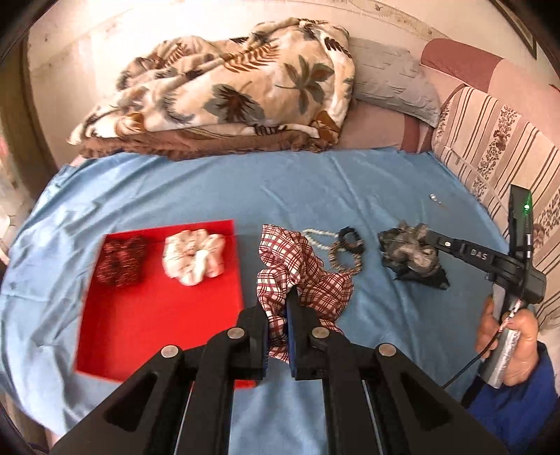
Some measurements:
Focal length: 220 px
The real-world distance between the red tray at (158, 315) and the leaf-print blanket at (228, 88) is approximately 19in.
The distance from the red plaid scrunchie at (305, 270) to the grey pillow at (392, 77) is 26in.
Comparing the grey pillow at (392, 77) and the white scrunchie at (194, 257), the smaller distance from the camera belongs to the white scrunchie.
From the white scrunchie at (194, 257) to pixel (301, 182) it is 11in.
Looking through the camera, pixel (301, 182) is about 18in away.
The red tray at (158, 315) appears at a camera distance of 9in.
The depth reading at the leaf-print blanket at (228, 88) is 16in.
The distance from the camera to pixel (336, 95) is 17in.
